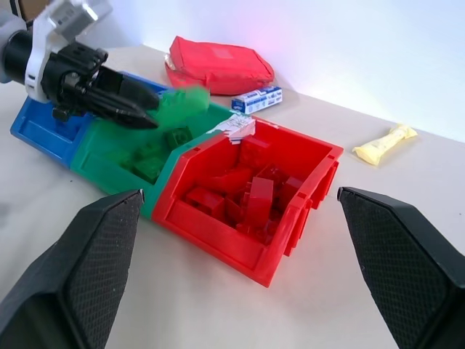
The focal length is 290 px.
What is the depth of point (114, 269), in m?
0.076
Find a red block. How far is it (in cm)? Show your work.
Position in the image: (207, 201)
Endpoints: (188, 192), (224, 210)
Size in the image = √((224 - 188)² + (210 - 192)²) = 40 px
Physical size ≈ 3.7 cm
Depth = focal length × physical size / size in the image = 290 × 3.7 / 40 = 26.8 cm
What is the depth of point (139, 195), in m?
0.095
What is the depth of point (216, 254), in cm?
23.7
